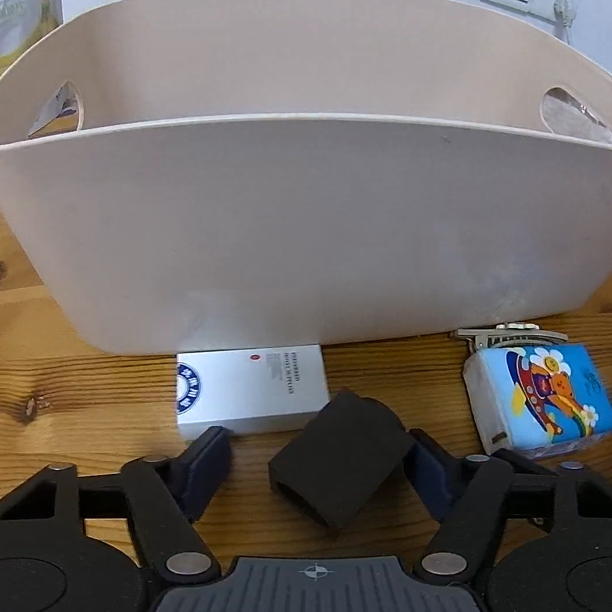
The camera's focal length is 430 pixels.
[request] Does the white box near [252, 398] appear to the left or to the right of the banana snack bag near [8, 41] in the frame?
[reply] right
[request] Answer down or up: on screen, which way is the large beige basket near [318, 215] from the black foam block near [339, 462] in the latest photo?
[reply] up
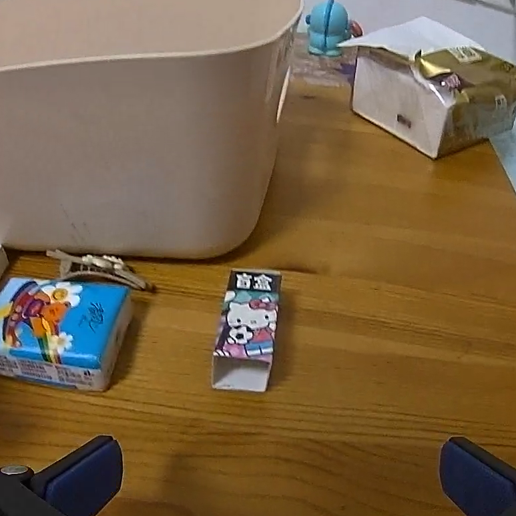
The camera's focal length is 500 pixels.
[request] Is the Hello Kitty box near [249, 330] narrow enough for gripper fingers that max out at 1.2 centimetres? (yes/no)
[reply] no
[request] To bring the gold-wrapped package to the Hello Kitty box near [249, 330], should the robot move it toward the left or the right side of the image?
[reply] left
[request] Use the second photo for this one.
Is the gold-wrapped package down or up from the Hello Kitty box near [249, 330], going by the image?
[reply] up
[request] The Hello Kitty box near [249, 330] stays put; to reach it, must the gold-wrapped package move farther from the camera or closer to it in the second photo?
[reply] closer
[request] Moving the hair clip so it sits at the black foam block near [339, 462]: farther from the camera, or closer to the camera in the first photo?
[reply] closer
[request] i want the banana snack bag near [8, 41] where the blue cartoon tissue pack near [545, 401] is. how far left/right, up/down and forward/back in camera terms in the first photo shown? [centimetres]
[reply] right by 34.8 centimetres; down by 26.8 centimetres; back by 6.5 centimetres
